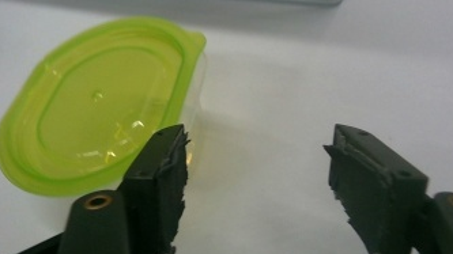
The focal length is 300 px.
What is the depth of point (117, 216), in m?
0.063
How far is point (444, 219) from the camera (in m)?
0.061
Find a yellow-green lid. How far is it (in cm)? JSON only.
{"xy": [102, 93], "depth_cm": 15.3}
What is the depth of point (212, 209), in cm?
16.3
